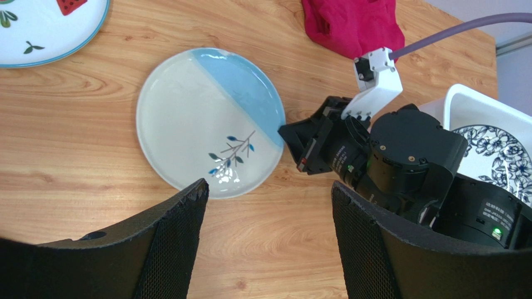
Which should be considered closer to the gripper's fingertips, the strawberry-print plate at [44, 25] or the folded red cloth at [353, 25]?
The strawberry-print plate.
Using the strawberry-print plate at [44, 25] as the anchor, which vertical direction in the image is the plastic bin at [465, 100]? Answer up or down.
Down.
For the strawberry-print plate at [44, 25], the stationary target, which direction must the plastic bin at [465, 100] be moved horizontally in the image?
Left.
Assess: does a 16 centimetres forward motion of the gripper take the fingertips past the plastic bin at [465, 100]? Yes or no?
No.
